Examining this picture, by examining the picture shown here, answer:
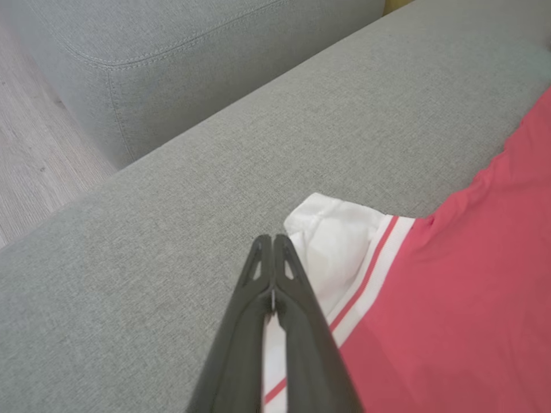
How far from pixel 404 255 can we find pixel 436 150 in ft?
0.332

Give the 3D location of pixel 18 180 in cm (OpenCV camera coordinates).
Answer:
(-57.2, -5.9, 59.6)

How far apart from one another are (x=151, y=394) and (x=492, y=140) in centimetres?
31.7

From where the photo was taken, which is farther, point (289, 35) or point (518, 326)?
point (289, 35)

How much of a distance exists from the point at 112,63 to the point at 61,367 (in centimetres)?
31.2

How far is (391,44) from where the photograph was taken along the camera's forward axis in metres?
0.307

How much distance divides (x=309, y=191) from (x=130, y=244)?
0.437ft

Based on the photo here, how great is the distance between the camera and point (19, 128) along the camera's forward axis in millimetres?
650

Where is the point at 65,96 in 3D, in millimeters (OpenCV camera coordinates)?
(-290, -153, 379)

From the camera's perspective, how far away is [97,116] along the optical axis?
1.160 feet

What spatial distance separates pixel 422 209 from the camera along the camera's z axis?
0.207 meters

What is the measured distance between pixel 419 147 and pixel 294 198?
11.6 centimetres

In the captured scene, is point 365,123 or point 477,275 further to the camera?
point 365,123

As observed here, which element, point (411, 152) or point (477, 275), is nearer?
point (477, 275)

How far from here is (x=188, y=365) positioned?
157mm

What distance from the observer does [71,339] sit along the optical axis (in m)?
0.161

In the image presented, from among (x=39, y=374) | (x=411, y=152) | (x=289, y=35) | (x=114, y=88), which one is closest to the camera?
(x=39, y=374)

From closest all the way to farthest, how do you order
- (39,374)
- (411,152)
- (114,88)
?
(39,374), (411,152), (114,88)

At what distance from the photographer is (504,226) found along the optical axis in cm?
20.4

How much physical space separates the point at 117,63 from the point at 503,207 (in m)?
0.404

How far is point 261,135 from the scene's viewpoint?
0.790 feet

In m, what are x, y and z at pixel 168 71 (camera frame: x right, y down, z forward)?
(-0.129, -0.163, 0.339)

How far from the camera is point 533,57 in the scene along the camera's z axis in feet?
0.994
